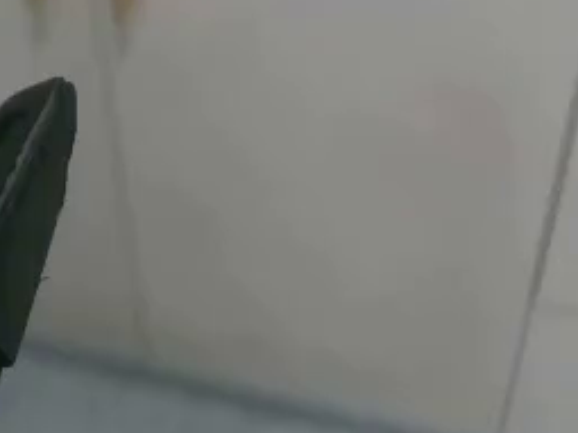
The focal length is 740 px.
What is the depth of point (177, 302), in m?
0.879
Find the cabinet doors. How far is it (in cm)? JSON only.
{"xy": [329, 51], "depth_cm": 64.0}
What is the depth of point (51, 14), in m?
0.689
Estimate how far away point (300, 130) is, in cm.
69.1
